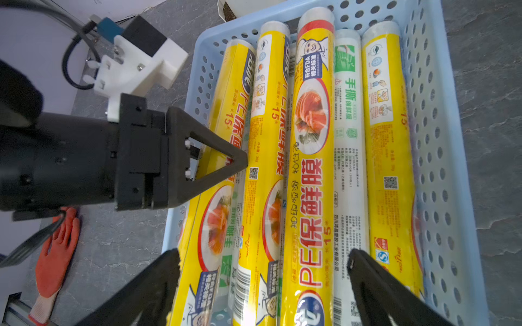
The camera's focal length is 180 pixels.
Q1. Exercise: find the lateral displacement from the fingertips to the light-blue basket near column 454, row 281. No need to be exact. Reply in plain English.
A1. The left/right displacement of the light-blue basket near column 454, row 281 relative to the tool tip is 13 cm to the right.

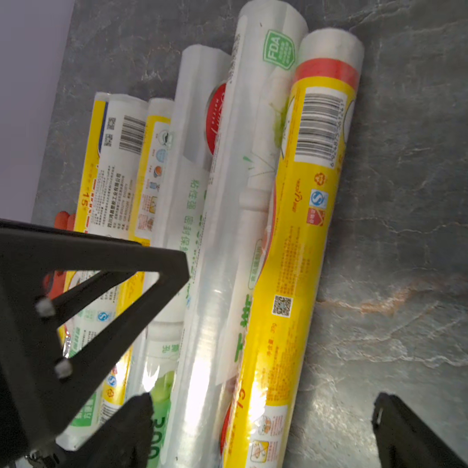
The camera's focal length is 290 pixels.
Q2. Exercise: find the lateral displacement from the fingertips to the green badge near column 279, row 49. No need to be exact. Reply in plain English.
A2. The left/right displacement of the green badge near column 279, row 49 relative to the tool tip is 1 cm to the right.

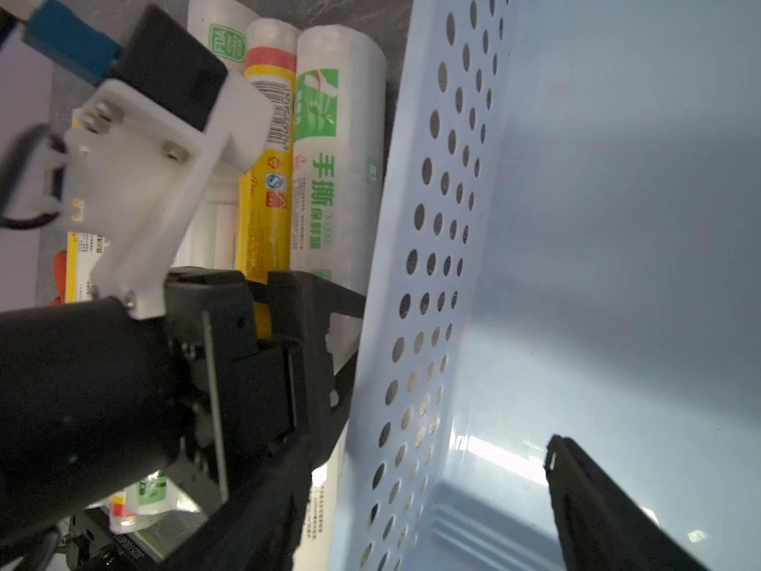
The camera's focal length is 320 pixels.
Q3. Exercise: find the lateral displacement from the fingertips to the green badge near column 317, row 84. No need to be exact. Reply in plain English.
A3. The left/right displacement of the green badge near column 317, row 84 relative to the tool tip is 6 cm to the left.

